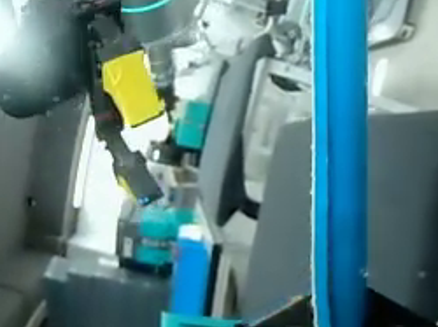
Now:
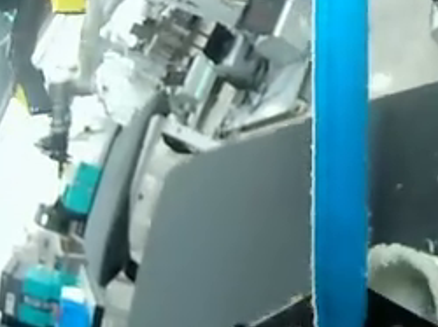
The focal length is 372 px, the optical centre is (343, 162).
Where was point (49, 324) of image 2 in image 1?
[168, 261]
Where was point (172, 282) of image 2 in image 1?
[290, 246]
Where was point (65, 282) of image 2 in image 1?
[182, 220]
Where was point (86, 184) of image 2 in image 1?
[197, 121]
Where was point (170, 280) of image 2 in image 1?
[289, 244]
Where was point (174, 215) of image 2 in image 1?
[289, 179]
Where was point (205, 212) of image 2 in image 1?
hidden
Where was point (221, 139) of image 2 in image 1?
hidden
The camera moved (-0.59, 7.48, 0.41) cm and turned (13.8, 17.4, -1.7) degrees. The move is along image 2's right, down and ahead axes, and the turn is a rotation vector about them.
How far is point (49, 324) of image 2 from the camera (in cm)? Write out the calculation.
In image 1: (168, 261)
Lens distortion: too large to triangulate
Depth by eye ≈ 119.0 cm
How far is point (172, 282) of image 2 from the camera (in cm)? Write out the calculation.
In image 1: (290, 246)
Lens distortion: too large to triangulate
Depth by eye ≈ 41.9 cm
